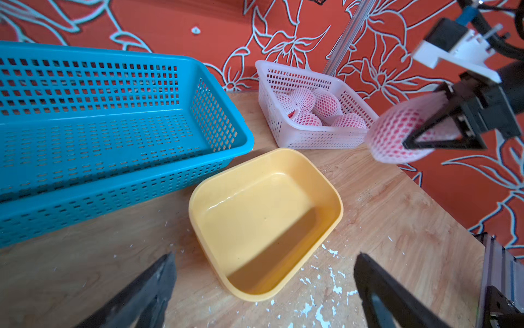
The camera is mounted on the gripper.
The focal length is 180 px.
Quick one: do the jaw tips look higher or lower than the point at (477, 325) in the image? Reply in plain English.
In the image, the jaw tips appear higher than the point at (477, 325).
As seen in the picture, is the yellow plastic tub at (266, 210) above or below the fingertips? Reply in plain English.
In the picture, the yellow plastic tub at (266, 210) is above the fingertips.
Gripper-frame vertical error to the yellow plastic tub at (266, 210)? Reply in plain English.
The gripper should go 144 millimetres down.
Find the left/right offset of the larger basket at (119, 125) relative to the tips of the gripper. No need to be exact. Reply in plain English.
Around 275 millimetres to the left.
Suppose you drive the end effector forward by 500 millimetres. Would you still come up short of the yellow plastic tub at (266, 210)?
no
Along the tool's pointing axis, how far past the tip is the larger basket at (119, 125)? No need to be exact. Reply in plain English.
About 271 millimetres along the axis.
